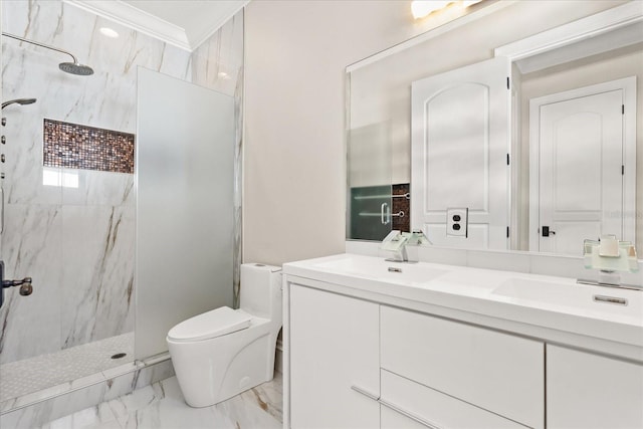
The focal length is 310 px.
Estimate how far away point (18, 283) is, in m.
1.432
